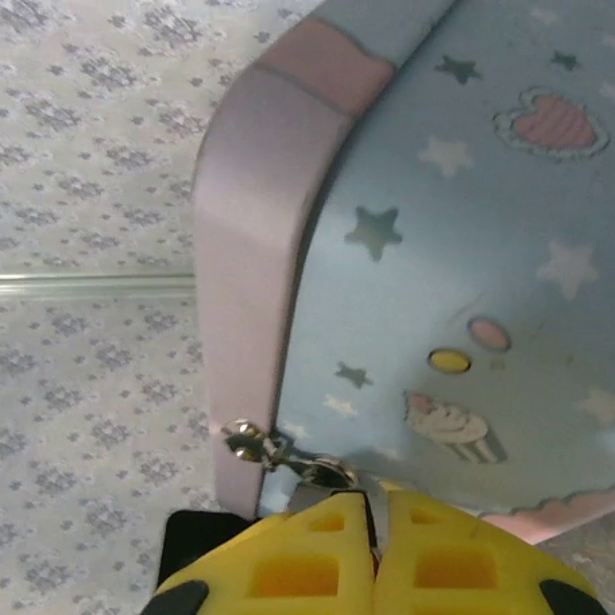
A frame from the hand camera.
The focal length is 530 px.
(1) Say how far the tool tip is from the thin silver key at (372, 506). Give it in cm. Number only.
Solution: 0.8
